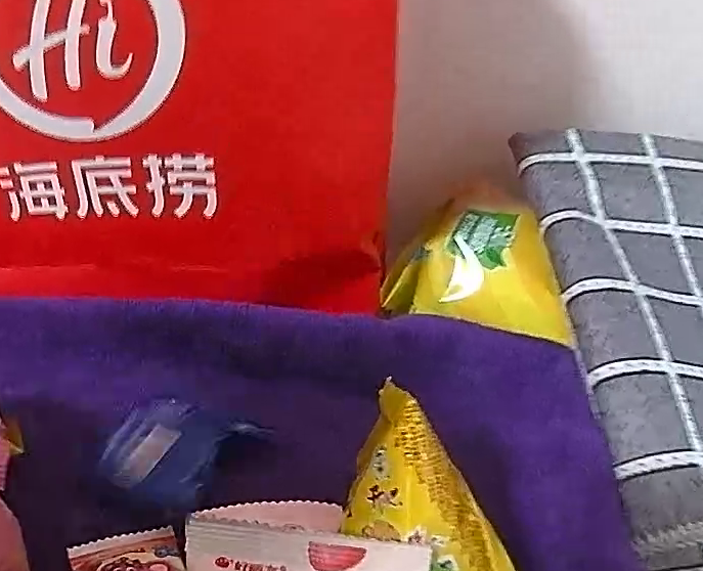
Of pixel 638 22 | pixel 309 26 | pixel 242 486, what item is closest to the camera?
pixel 309 26

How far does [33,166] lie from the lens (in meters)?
0.231

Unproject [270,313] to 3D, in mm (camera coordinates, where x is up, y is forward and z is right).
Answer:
(-12, 260, -33)

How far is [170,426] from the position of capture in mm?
225

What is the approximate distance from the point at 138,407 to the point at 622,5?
316 mm

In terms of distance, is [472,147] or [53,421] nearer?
[53,421]

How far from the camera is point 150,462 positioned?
0.214 meters

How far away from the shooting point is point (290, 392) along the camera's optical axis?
0.261m

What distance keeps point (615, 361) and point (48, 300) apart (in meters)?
0.242

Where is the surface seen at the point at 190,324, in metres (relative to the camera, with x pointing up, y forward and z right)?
(-0.016, 0.261, -0.067)

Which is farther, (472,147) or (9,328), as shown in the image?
(472,147)

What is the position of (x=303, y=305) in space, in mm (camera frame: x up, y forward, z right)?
(-9, 270, -20)

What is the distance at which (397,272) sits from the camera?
0.952 ft

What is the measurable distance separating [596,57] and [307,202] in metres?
0.190

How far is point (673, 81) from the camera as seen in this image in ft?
1.023

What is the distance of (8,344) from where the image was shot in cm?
26.4

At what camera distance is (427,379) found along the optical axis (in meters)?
0.257

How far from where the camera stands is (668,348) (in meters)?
0.238

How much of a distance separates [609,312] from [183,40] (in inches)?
7.43

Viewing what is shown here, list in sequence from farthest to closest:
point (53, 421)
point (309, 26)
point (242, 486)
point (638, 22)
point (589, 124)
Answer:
point (589, 124), point (638, 22), point (53, 421), point (242, 486), point (309, 26)

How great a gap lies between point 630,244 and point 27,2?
0.266 metres

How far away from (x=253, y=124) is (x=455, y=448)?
0.146m
